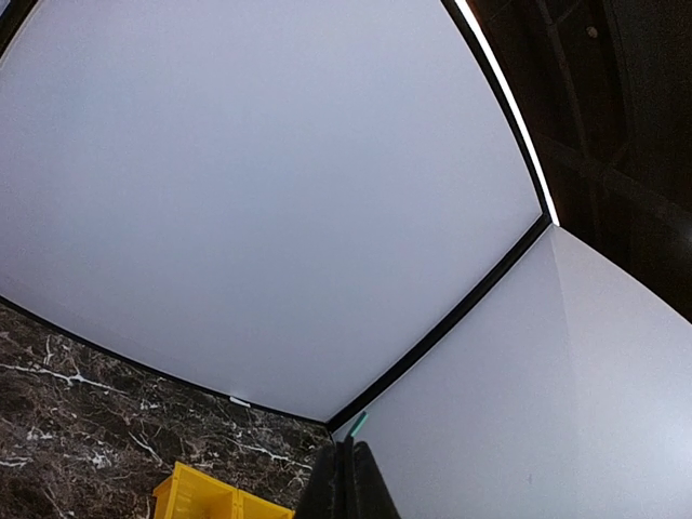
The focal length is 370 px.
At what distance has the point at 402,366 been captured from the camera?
1084 mm

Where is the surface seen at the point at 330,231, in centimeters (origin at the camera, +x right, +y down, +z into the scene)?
(-1.3, -5.8, 73.8)

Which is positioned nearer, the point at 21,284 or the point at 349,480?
the point at 349,480

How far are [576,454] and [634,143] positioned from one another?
2.40 meters

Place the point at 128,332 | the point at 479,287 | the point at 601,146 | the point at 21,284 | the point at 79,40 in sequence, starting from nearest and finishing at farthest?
the point at 79,40
the point at 21,284
the point at 128,332
the point at 479,287
the point at 601,146

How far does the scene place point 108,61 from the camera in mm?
412

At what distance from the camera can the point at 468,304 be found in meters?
1.05

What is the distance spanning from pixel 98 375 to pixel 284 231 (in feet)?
1.49

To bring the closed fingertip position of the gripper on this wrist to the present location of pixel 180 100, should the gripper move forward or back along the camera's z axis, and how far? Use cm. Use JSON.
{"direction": "forward", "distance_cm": 39.9}

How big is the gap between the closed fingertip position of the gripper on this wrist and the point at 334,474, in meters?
0.01

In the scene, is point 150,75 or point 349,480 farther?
point 150,75

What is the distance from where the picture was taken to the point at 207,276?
677 mm

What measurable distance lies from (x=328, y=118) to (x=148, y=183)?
0.32m

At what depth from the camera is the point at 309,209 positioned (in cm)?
69.2

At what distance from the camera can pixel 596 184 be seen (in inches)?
100.48

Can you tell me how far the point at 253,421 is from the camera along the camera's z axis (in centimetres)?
84.1

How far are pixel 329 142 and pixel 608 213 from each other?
3291mm

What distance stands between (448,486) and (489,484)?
114 millimetres

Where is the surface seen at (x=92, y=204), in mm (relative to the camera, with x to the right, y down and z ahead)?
(-400, -92, 512)

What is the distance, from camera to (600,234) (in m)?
2.90

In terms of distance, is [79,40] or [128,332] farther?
[128,332]

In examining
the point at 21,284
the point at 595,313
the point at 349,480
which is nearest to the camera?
the point at 349,480

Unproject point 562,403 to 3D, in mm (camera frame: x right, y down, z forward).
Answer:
(553, 350, 749)

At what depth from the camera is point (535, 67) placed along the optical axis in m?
2.41

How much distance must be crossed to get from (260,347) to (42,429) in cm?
51.1

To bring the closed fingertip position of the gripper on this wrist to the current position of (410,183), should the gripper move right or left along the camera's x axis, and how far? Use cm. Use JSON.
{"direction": "right", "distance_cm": 15.0}

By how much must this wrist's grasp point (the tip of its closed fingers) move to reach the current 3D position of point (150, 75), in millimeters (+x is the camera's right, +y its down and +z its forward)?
(-277, -327, 360)
